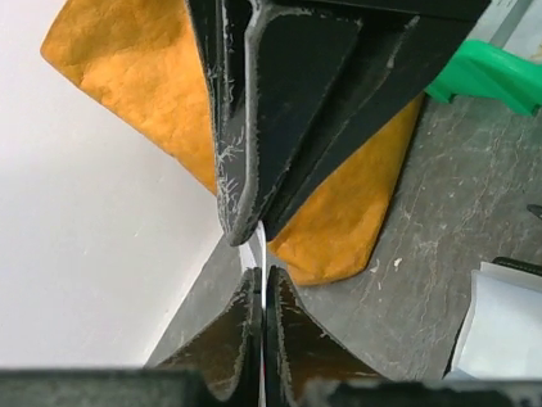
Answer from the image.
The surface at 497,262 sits 12 inches from the camera.
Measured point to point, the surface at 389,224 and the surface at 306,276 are 3 inches apart.
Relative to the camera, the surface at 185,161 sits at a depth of 16 inches.
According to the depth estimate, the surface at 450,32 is 4 inches from the camera.
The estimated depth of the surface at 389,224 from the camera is 16 inches.
